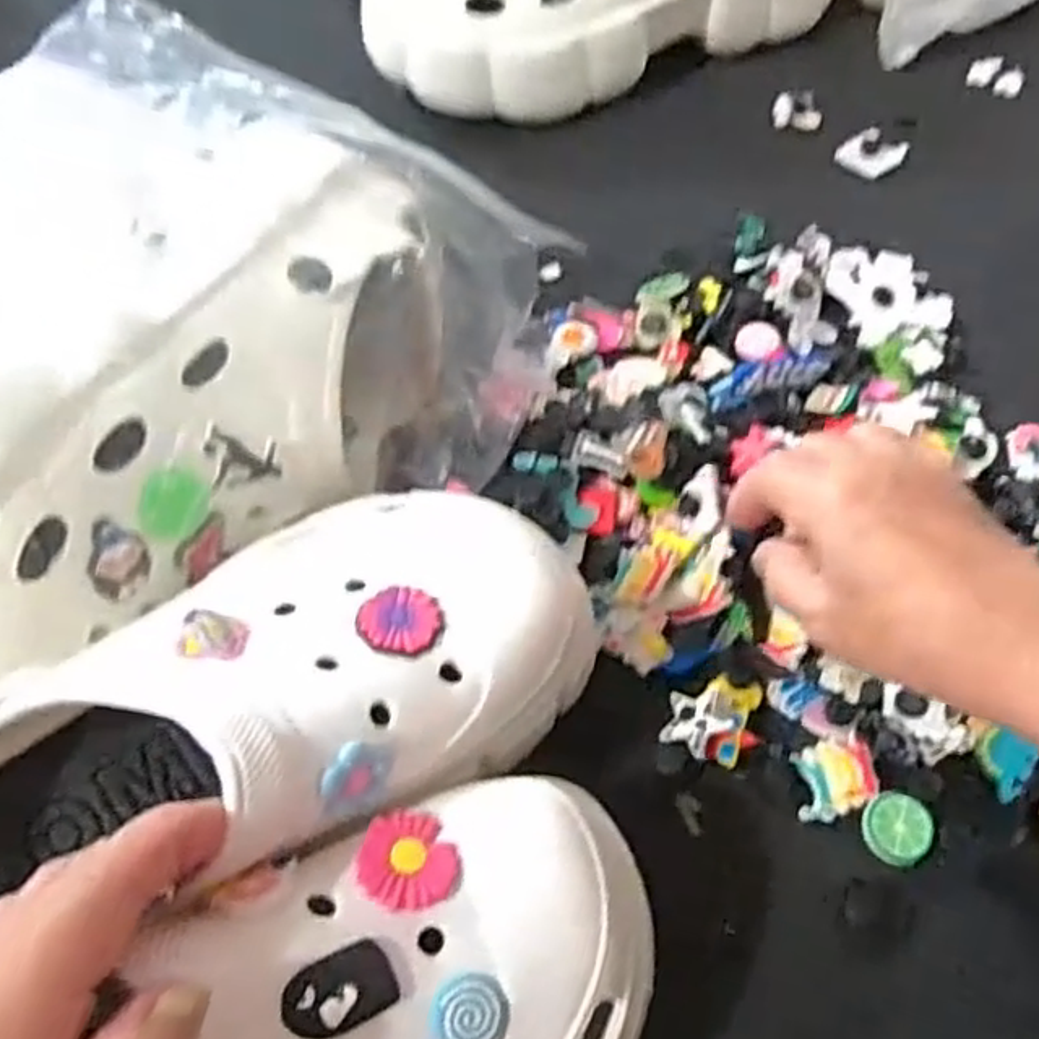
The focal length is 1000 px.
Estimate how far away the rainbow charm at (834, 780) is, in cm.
37.8
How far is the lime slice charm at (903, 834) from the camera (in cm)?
36.5
